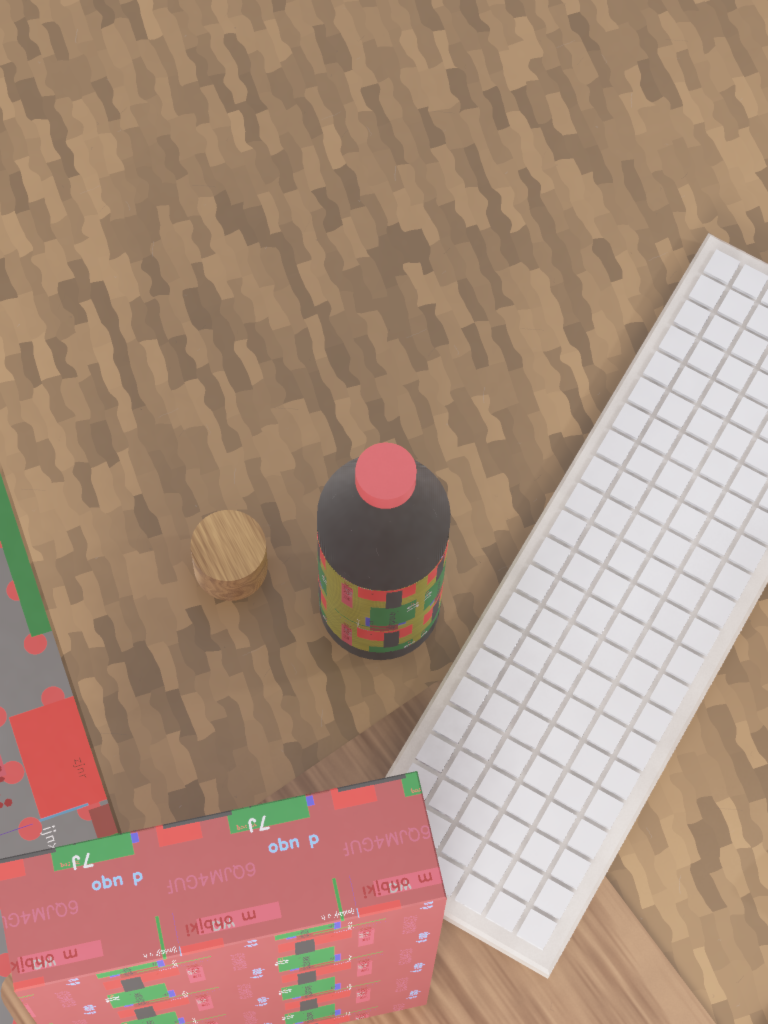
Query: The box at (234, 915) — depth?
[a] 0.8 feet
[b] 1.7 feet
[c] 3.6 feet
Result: [c]
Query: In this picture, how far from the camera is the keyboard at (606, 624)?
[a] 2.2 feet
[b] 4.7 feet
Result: [b]
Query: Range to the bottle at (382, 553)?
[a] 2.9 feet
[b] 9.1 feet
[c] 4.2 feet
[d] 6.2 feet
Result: [c]
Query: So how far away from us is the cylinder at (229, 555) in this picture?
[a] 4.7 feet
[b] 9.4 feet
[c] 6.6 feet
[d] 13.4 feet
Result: [a]
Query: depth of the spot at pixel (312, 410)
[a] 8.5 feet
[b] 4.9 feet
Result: [b]
